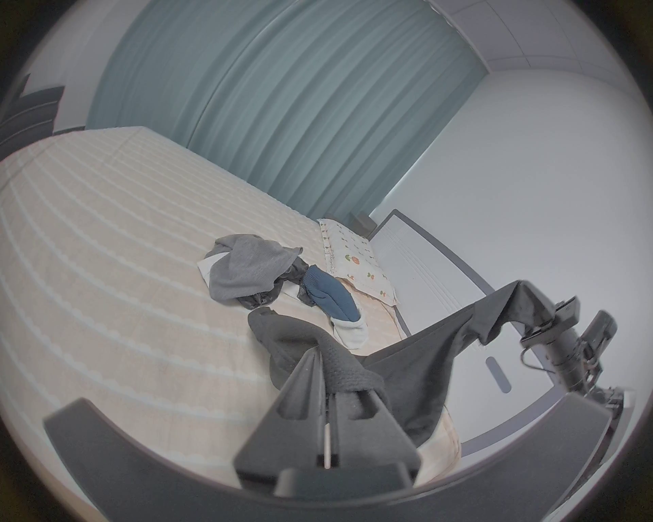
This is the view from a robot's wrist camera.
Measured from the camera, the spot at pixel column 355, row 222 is 159.3 centimetres away.
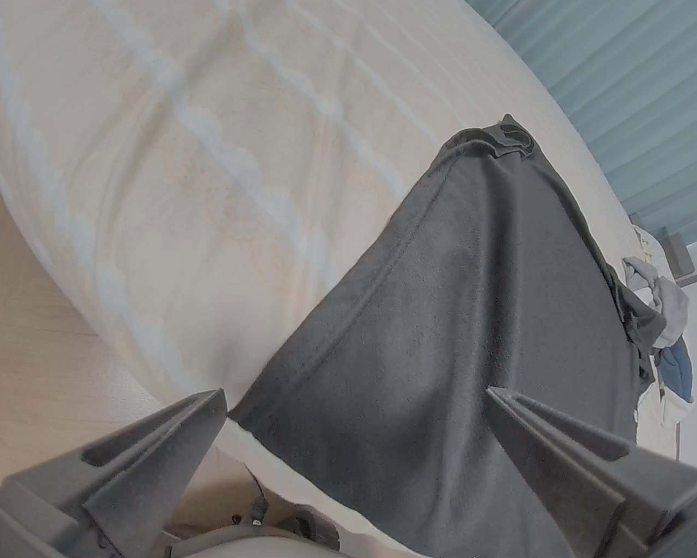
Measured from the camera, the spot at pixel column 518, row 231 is 19.8 centimetres away.
